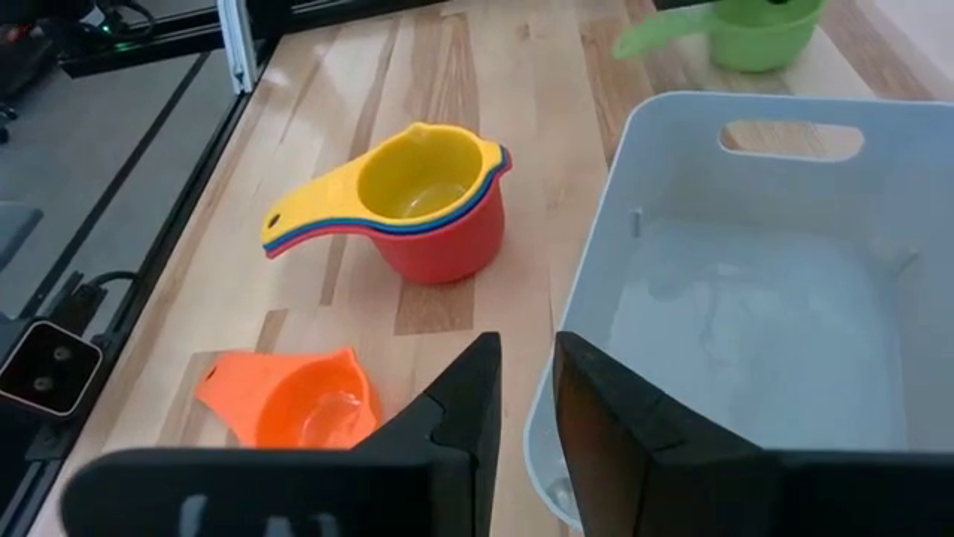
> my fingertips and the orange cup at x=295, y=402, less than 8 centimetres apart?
nope
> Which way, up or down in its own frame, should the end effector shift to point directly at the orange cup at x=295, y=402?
down
